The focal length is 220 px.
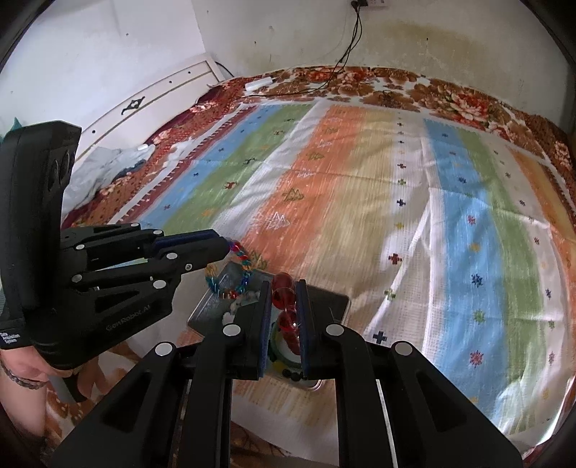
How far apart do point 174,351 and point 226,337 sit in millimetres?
21

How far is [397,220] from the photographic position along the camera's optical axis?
318 millimetres

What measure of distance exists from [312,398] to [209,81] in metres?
1.463

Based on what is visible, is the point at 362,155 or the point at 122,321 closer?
the point at 122,321

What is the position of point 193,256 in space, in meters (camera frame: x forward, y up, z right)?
(0.132, -0.013, -0.060)

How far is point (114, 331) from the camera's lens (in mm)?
66

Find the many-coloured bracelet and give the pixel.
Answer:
[234,277]

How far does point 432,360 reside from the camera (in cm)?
18.0

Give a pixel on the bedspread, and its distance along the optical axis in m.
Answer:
(359, 201), 0.362 m

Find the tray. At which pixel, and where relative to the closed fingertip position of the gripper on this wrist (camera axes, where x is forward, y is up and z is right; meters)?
(334, 298), offset (0.062, -0.020, 0.041)

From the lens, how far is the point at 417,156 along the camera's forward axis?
0.418 metres

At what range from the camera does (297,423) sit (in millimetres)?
166

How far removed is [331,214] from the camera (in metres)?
0.354

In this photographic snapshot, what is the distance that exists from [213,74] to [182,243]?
1386mm

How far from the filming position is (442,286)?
23.6 cm

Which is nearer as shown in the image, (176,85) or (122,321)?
(122,321)

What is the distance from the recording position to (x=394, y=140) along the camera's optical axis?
0.469 meters

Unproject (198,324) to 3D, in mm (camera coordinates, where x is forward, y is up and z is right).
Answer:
(201, -90, -91)

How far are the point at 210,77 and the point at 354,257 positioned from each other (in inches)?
52.84

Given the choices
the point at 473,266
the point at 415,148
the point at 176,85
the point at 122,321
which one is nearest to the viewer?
the point at 122,321
